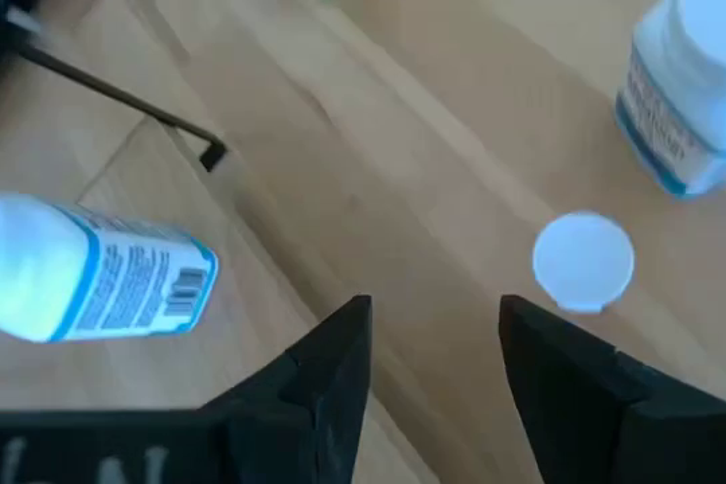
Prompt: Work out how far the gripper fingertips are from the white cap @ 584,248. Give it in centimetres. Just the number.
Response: 4.3

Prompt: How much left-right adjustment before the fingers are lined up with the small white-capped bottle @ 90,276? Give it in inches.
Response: 4.3 to the left

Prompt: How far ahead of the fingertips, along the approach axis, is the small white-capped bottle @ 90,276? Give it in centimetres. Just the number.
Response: 2.6

